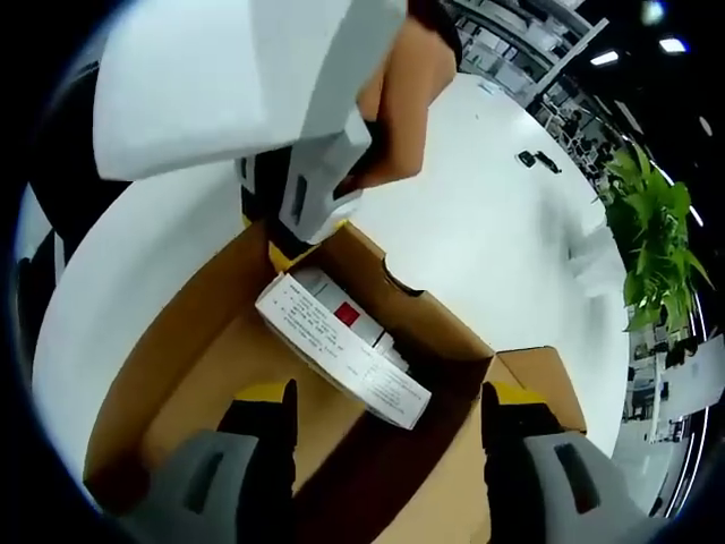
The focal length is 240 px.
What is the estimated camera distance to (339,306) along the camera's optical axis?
0.17 metres

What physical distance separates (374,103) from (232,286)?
0.422ft

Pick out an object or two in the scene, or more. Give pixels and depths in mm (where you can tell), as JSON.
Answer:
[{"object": "white table", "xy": [499, 238], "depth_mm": 315}, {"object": "shoe box", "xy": [204, 340], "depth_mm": 138}, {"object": "potted plant", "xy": [651, 226]}]

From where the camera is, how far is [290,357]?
0.17 meters

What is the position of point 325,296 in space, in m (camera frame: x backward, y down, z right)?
(-0.170, 0.014, -0.038)

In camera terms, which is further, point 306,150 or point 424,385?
point 424,385

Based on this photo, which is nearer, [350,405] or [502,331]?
[350,405]

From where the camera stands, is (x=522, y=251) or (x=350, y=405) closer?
(x=350, y=405)

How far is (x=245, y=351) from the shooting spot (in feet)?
0.52

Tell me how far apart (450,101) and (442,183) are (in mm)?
394

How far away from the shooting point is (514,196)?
38.8cm

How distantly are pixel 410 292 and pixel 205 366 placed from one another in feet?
0.55

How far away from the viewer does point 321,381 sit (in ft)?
0.56

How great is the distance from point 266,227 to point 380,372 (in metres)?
0.10

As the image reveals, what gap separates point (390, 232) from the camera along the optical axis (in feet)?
0.82

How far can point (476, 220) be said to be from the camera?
0.31 metres

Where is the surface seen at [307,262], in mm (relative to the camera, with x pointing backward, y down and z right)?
(-173, -11, -53)

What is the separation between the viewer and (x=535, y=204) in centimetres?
41.6
